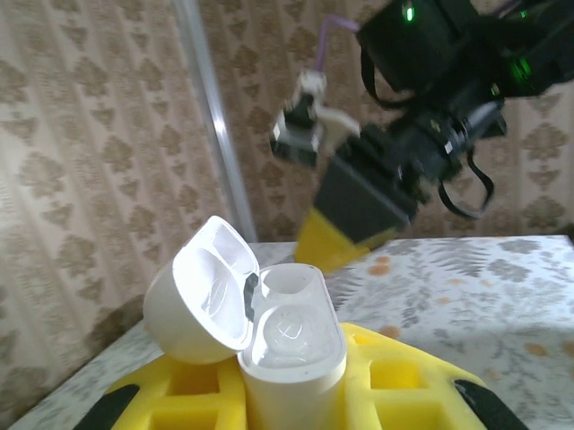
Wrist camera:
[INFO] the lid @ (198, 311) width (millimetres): 22
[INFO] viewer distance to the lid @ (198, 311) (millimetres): 62
